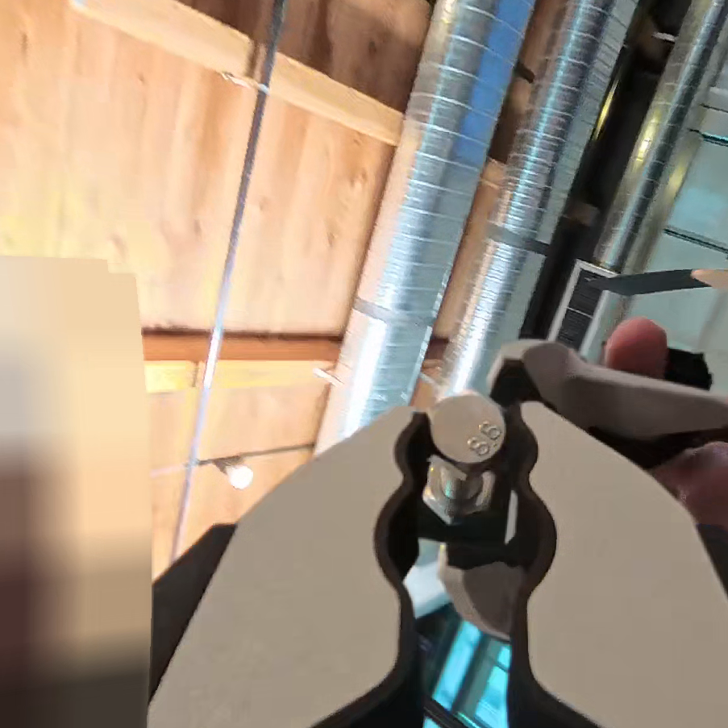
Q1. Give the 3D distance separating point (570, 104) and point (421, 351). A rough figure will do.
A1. Roughly 1.5 metres.

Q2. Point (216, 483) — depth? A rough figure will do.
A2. Roughly 3.6 metres.

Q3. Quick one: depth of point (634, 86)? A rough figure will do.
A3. Roughly 4.7 metres.

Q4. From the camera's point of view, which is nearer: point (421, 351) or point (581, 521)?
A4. Point (581, 521).

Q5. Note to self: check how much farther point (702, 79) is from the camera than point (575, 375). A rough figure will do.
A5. Roughly 4.2 metres.

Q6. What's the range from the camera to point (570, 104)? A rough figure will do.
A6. Roughly 3.4 metres.

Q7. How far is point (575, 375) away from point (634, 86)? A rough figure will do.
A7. Roughly 5.3 metres.

